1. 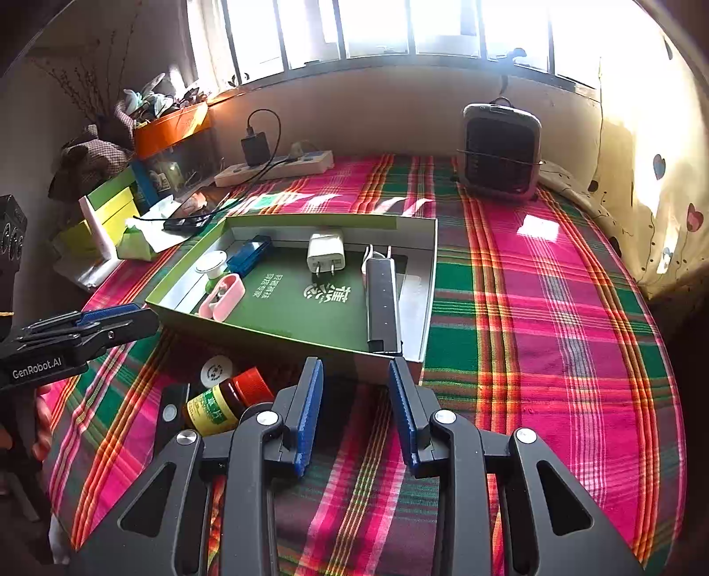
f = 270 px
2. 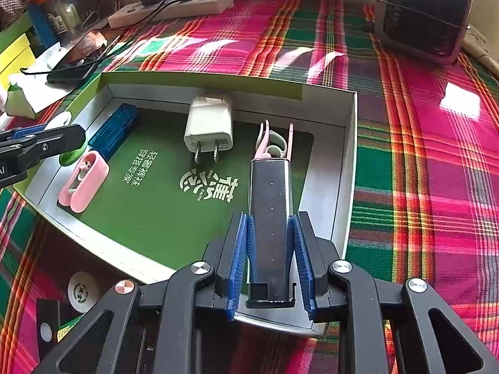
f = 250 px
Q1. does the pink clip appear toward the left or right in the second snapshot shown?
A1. Left.

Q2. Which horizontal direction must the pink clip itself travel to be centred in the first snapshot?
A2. Right.

